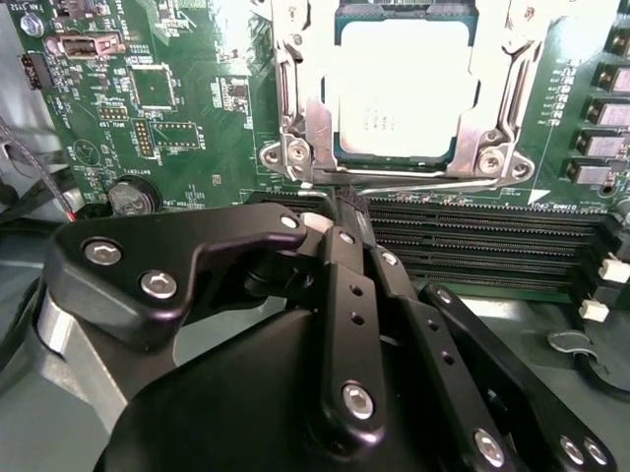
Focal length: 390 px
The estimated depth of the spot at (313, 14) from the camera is 120 mm.
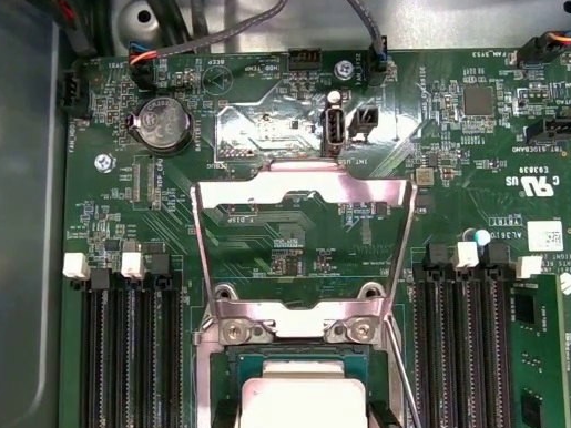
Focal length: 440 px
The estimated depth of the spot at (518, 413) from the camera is 152 mm.
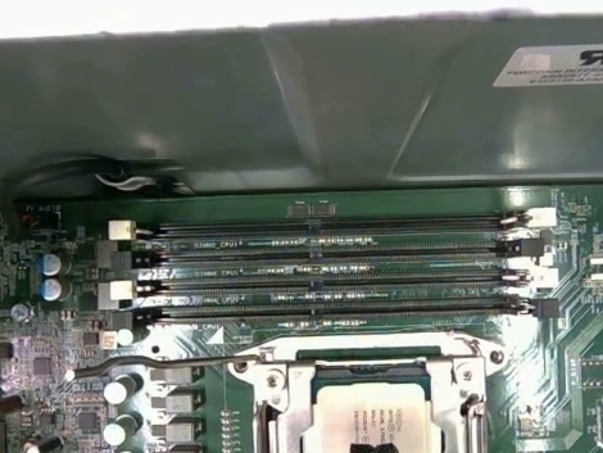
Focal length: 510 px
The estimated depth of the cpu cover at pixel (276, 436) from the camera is 176 mm.
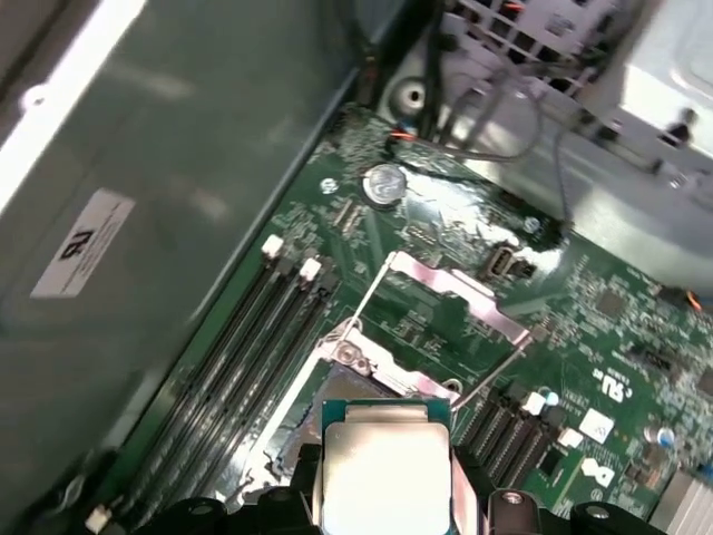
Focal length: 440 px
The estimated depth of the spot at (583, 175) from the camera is 229 mm.
